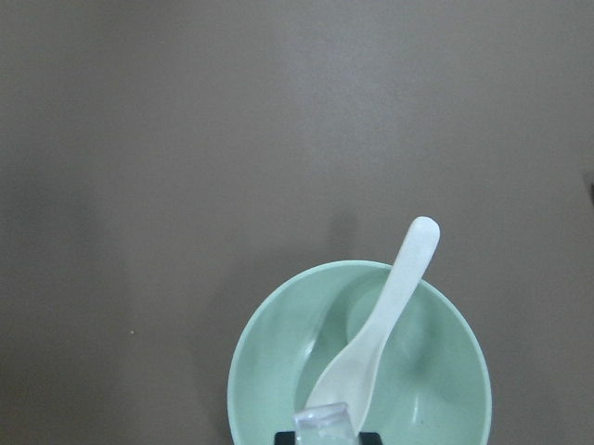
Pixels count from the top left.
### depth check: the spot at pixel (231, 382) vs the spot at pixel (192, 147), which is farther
The spot at pixel (192, 147)

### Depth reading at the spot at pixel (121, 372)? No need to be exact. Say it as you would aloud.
Twenty-seven centimetres

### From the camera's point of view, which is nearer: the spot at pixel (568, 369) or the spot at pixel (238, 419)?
The spot at pixel (238, 419)

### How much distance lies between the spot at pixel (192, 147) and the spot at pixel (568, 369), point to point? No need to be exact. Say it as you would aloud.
Thirty centimetres

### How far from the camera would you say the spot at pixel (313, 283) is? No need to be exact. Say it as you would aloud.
Twenty-four centimetres

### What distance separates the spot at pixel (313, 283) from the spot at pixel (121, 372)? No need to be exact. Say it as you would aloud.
Fourteen centimetres

